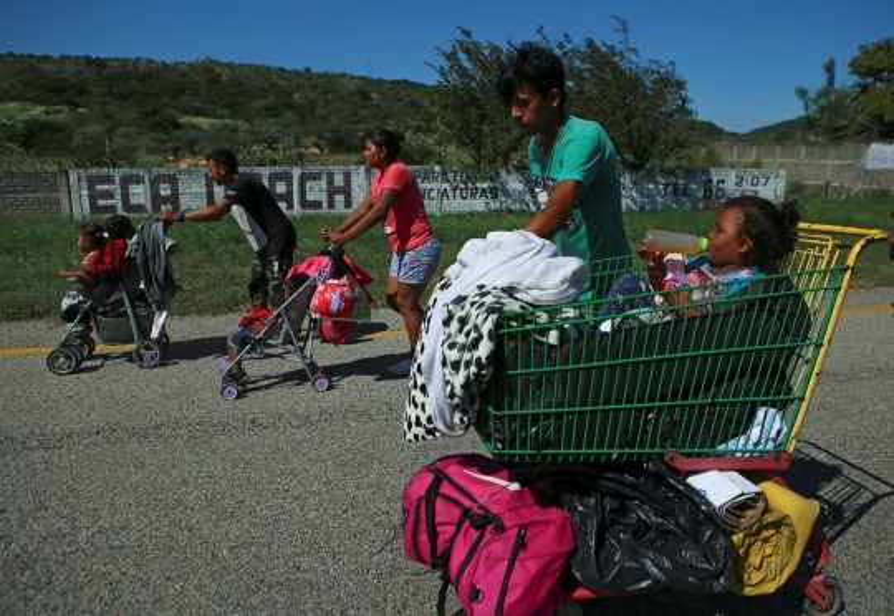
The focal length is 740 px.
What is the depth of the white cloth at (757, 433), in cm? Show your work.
Endpoints: (729, 454), (778, 410)
Physical size ~ 25.3 cm
Apparent size = sqrt((778 - 729)**2 + (454 - 410)**2) = 66 px
Depth = focal length * physical size / apparent size = 740 * 25.3 / 66 = 283.7 cm
